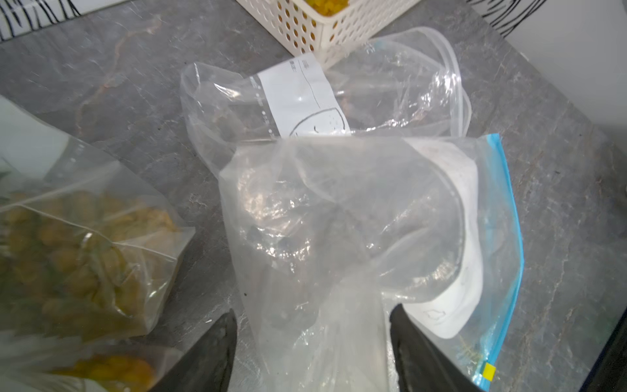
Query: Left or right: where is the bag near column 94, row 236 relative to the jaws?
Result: left
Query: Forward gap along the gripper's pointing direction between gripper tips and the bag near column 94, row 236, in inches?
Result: ~1.9 in
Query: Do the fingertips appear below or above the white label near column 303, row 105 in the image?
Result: below
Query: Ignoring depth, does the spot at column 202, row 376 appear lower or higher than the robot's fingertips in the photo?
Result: lower
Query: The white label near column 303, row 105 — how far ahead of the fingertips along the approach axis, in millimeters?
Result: ~189 mm
